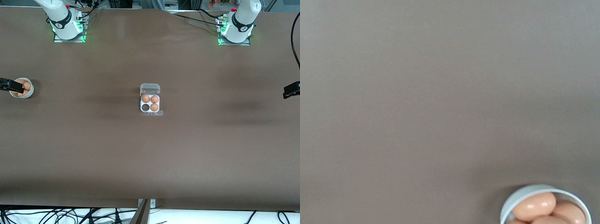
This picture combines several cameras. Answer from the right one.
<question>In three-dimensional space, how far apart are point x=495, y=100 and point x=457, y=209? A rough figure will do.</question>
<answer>6 inches</answer>
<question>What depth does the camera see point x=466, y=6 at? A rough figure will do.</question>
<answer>17 inches</answer>
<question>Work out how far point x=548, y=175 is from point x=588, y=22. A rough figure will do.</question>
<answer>8 inches</answer>
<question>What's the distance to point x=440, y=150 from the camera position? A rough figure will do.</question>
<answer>19 inches</answer>
